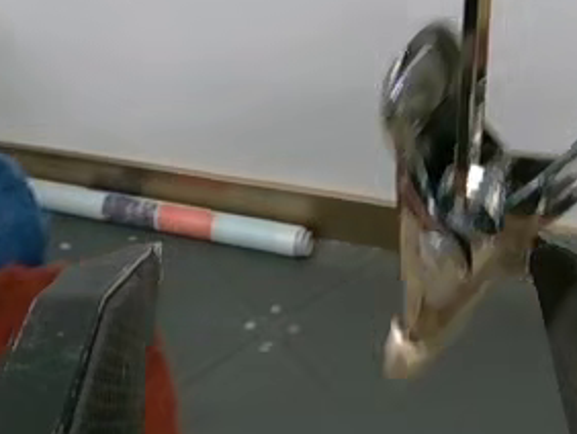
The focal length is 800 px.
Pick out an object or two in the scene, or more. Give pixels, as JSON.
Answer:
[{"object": "empty metal clip", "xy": [473, 195]}]

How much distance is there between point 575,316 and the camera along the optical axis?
94 millimetres

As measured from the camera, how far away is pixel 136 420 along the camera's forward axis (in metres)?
0.088

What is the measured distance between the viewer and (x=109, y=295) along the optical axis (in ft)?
0.270

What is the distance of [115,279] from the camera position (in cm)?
8.6

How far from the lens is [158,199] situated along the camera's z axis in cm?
115.5

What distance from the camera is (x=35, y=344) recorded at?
0.075 meters

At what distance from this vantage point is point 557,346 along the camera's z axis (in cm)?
10.3

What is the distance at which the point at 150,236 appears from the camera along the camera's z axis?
1.140 metres
